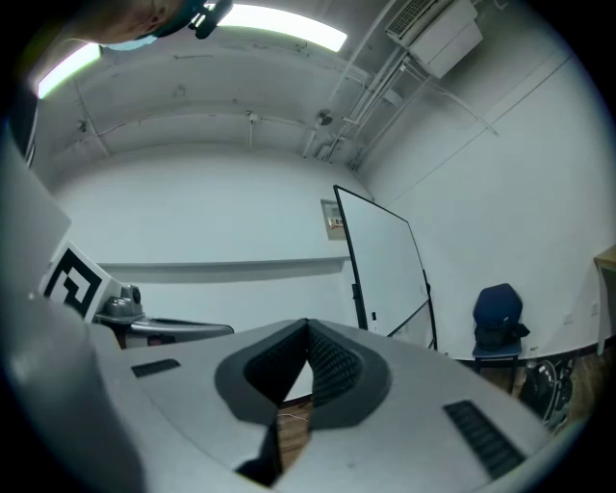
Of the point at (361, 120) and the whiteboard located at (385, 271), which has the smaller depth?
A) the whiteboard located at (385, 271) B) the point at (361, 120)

A) the whiteboard located at (385, 271)

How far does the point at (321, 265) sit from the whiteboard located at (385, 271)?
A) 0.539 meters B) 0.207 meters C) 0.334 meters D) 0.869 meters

D) 0.869 meters

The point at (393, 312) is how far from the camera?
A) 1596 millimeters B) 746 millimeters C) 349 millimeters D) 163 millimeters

B) 746 millimeters

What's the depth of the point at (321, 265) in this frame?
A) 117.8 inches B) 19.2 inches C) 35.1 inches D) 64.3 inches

D) 64.3 inches

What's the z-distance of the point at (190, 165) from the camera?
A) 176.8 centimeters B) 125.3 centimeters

B) 125.3 centimeters

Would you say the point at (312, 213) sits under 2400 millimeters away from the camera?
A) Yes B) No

A) Yes

